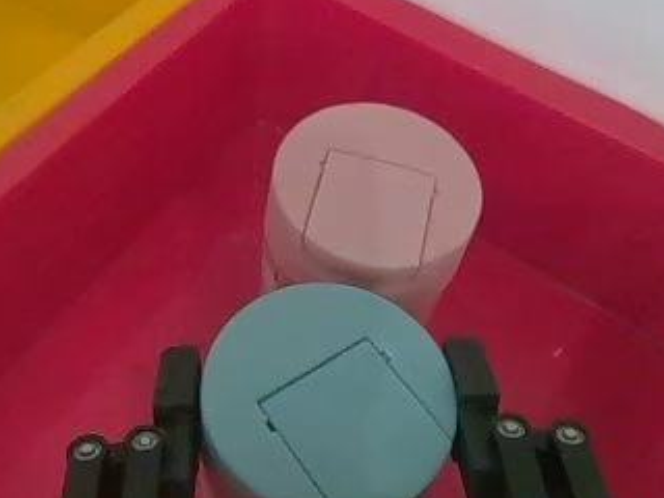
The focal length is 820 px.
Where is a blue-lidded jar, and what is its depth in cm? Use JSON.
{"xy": [328, 399], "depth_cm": 16.2}
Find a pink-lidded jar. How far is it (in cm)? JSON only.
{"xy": [374, 196], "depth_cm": 18.6}
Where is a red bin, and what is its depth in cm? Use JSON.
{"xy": [538, 131], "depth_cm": 23.7}
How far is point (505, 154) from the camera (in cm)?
24.8
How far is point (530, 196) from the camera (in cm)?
25.4
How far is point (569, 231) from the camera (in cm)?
25.3
